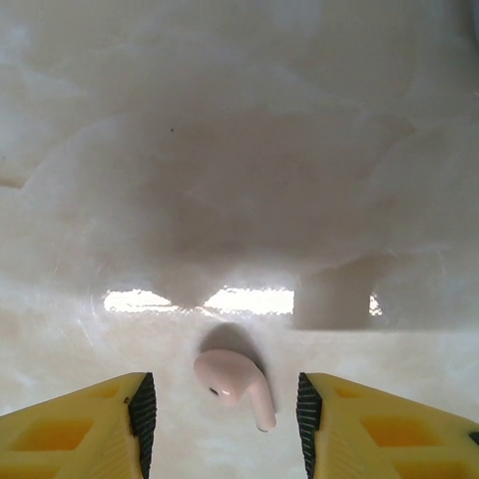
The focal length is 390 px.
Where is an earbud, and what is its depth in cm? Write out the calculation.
Location: (230, 374)
Edges: (225, 405), (256, 366)
Apparent span = sqrt((256 - 225)^2 + (405 - 366)^2) = 50 px
True span: about 1.5 cm
Distance = focal length * true span / apparent span = 390 * 1.5 / 50 = 11.7 cm
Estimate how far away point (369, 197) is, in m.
0.090
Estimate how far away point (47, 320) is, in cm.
11.7
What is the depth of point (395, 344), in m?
0.105
